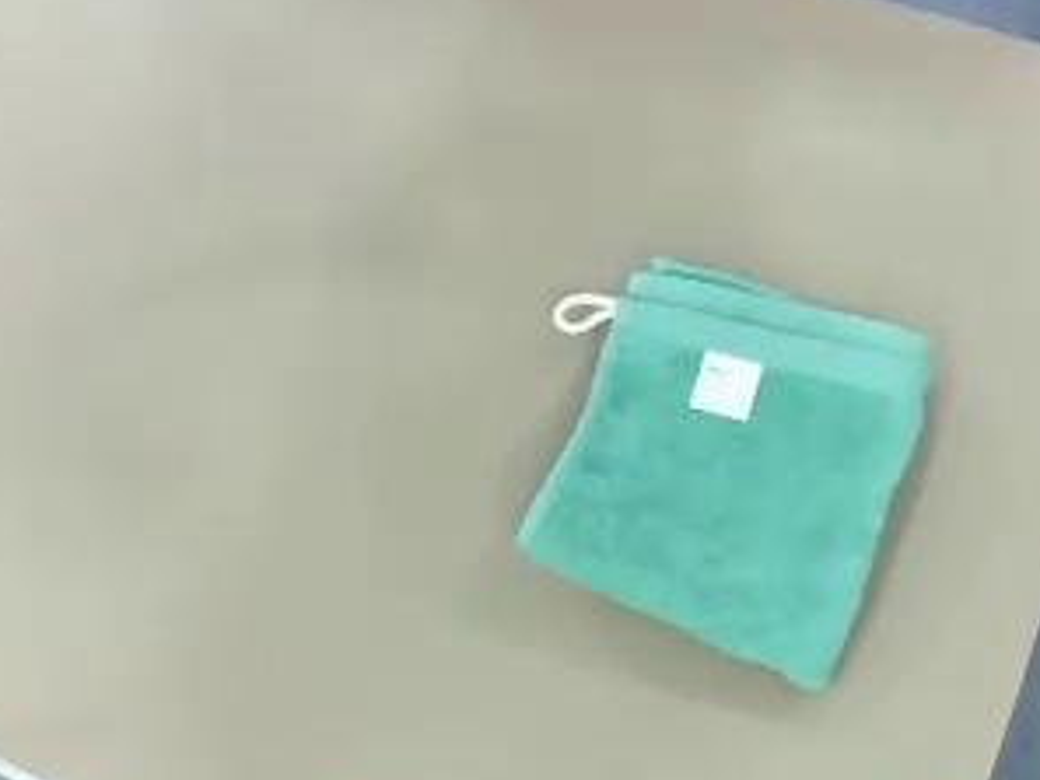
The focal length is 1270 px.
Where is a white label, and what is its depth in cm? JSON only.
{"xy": [730, 376], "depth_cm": 64.7}
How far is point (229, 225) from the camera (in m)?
0.725
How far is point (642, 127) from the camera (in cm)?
70.8
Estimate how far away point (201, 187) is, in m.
0.734
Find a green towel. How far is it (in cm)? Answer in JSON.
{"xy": [723, 487], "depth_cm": 63.0}
